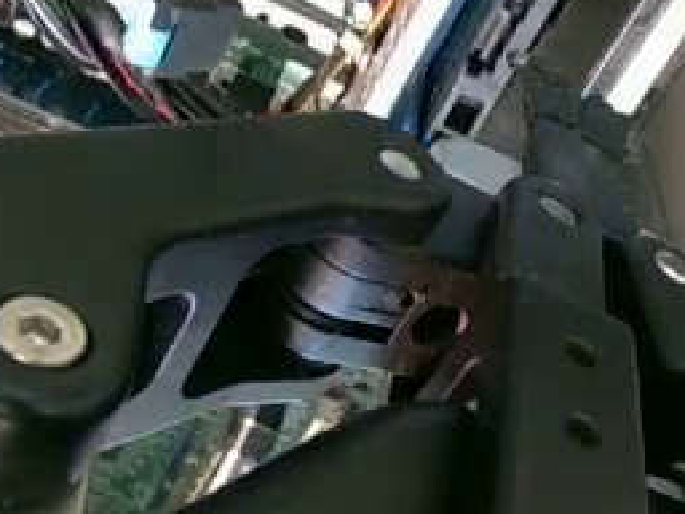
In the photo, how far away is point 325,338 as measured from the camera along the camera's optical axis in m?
0.113

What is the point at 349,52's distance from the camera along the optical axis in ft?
0.922

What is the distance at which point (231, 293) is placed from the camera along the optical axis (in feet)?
0.333

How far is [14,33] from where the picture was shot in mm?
344

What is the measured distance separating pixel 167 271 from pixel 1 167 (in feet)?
0.050

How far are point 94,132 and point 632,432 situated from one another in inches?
2.07

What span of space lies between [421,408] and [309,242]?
1.00 inches

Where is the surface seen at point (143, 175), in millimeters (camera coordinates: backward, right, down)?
(-94, -17, -7)

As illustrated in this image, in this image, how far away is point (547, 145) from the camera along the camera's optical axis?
13.7 centimetres

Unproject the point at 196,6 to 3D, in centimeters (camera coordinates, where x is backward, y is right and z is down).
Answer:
(-16.4, -2.2, -3.8)

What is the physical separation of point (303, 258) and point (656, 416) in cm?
3.9

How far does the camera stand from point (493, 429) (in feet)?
0.264

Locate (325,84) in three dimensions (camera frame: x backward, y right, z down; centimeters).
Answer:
(-29.1, -0.4, -4.7)

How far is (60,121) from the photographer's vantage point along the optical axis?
1.138 feet

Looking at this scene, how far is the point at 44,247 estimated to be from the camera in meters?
0.082

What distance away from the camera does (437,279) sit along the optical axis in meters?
0.113
